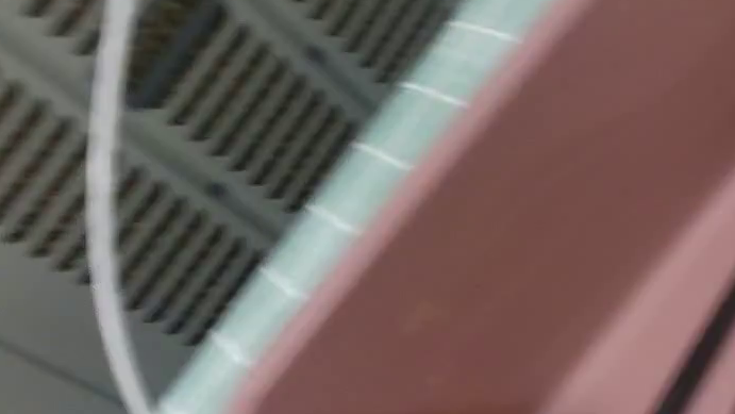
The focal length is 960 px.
<question>Tell me the distance from the viewpoint to the spot at <188, 176>. Answer in a sentence.</question>
<answer>It's roughly 80.4 cm from the lens.</answer>
<question>Please tell me the depth of the spot at <46, 248> as seen from the camera. Answer in a sentence.</question>
<answer>I'd say 74.2 cm.</answer>
<question>The spot at <710, 292> is how far from the camera? Answer in a sentence.</question>
<answer>It's about 32.5 cm away.</answer>
<question>Please compare the spot at <298, 325> and the spot at <490, 1> and say which is nearer to the camera. Answer in a sentence.</question>
<answer>It looks like the spot at <298, 325> is nearer.</answer>
<question>Estimate depth: the spot at <597, 33>. Tell me briefly.</question>
<answer>29.2 cm or so.</answer>
<question>The spot at <667, 135> is how far from the camera? Tell me briefly.</question>
<answer>31.7 cm or so.</answer>
<question>What's the as-the-crow-flies distance from the spot at <667, 135> to the spot at <710, 292>? Tell me briefly.</question>
<answer>Approximately 5.7 cm.</answer>
